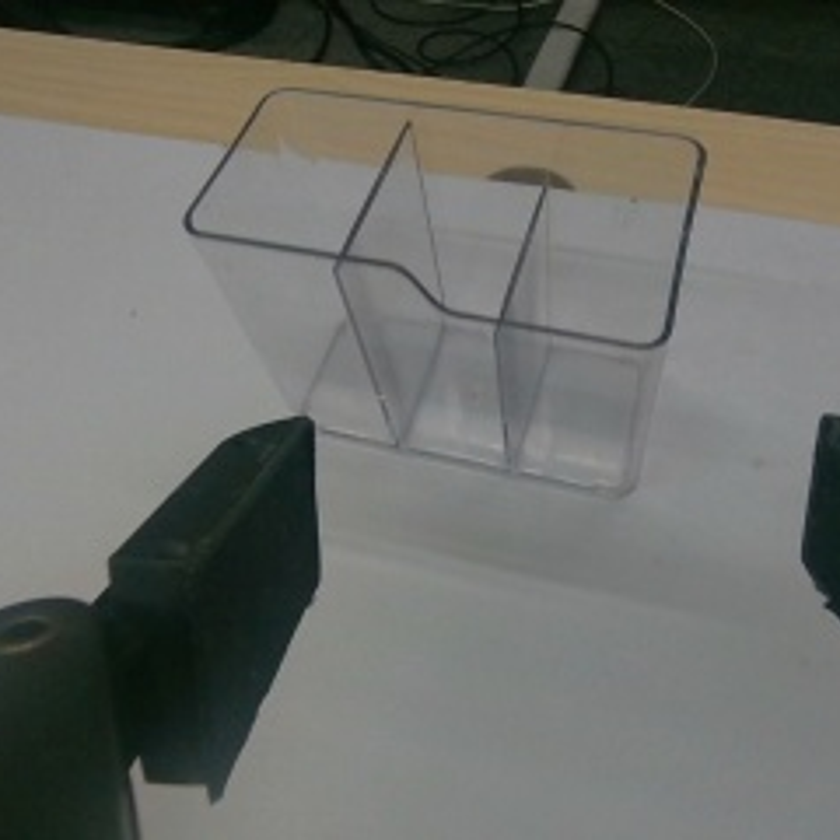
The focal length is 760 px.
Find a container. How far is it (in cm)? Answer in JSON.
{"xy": [439, 243], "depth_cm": 26.7}
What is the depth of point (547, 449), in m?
0.250
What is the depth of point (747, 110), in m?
1.269
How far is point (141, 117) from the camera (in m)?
0.427
